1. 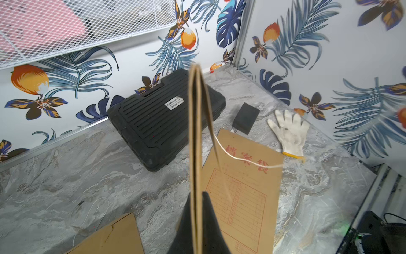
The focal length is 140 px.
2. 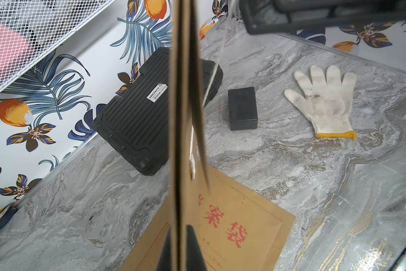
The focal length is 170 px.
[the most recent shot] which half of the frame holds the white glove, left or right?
Right.
